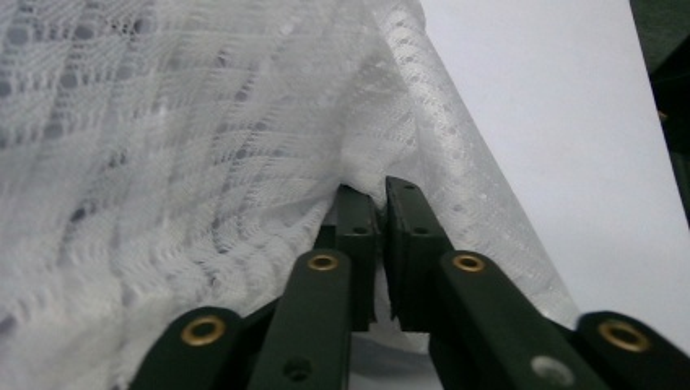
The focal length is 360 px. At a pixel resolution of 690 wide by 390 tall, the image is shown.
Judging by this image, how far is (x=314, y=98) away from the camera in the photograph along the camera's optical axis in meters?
0.098

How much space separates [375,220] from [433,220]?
0.015m

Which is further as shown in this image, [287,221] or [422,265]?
[287,221]

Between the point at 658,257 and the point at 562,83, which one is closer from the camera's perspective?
the point at 658,257

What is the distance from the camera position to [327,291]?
0.209ft

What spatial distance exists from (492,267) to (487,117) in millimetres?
99

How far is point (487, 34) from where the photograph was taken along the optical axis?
0.585 ft

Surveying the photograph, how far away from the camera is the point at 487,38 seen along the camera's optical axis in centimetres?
17.7

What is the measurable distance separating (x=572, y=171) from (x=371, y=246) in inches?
4.11

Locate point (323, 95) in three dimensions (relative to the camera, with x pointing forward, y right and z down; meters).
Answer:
(0.099, -0.006, -0.028)

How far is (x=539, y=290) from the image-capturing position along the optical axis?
94mm

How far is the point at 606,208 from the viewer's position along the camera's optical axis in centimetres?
13.1

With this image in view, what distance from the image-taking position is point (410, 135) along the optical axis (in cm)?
11.1

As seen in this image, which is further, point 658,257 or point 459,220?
point 658,257

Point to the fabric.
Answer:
(202, 122)

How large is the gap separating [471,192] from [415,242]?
35 millimetres

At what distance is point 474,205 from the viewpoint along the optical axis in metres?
0.100

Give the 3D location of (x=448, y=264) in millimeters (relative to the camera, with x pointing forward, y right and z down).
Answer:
(69, 20, 14)
